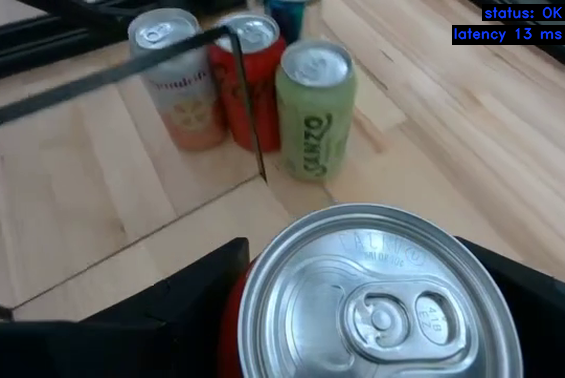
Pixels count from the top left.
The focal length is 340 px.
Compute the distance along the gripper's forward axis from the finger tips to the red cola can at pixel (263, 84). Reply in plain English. That'd be 198 millimeters.
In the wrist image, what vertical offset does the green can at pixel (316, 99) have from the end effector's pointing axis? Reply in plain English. Shift 31 millimeters up to line up.
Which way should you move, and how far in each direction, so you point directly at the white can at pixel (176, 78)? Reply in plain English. Slide 128 millimeters to the left and 46 millimeters up.
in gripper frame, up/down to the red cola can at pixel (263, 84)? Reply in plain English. Go 40 millimeters up.
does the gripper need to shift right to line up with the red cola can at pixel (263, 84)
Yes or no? no
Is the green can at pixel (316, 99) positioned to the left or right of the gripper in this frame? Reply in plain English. left
